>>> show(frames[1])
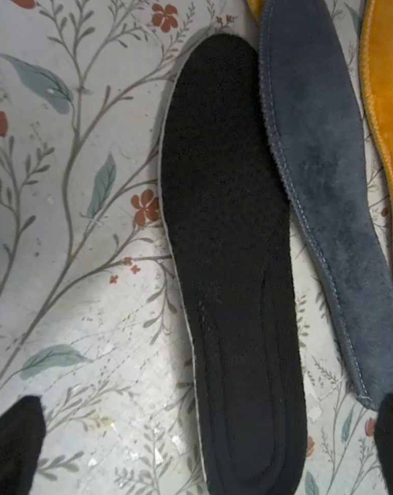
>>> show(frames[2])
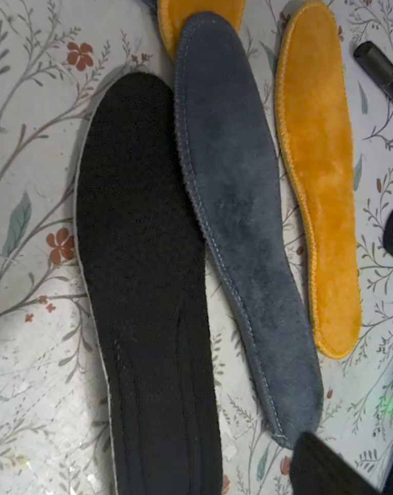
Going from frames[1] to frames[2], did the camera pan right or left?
Right
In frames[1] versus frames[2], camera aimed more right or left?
Left
